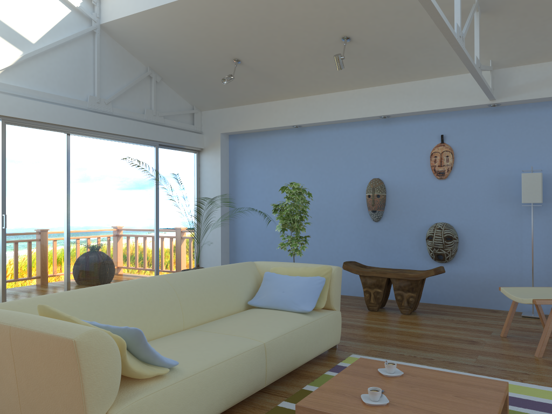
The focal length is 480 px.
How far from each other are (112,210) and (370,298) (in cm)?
316

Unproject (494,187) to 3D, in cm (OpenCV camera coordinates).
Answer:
(237, -21, 519)

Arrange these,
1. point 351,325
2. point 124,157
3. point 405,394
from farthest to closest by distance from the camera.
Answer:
point 124,157
point 351,325
point 405,394

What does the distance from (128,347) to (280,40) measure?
4018mm

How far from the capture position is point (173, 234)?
6.66m

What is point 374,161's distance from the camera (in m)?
5.89

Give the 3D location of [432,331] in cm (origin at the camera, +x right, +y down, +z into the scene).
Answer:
(140, 111, 428)

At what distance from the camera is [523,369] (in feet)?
10.7

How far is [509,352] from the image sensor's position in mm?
3643

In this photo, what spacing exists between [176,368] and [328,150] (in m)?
4.40

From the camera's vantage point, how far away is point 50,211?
501 centimetres

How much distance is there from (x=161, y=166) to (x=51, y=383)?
190 inches

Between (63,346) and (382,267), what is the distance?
457 centimetres

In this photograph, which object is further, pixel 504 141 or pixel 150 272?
pixel 150 272

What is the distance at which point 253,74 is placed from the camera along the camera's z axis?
5.92 m

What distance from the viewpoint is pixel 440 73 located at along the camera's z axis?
17.2 ft

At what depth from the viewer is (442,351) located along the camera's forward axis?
3.66 metres

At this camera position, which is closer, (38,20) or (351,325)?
(351,325)

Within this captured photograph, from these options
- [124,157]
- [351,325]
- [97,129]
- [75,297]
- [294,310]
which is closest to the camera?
[75,297]

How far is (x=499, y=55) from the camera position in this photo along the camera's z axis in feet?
15.7

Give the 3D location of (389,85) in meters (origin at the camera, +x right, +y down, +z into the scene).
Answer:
(1.33, -1.42, 5.59)

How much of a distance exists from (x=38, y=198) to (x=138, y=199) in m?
1.33

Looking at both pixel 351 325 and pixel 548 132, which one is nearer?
pixel 351 325
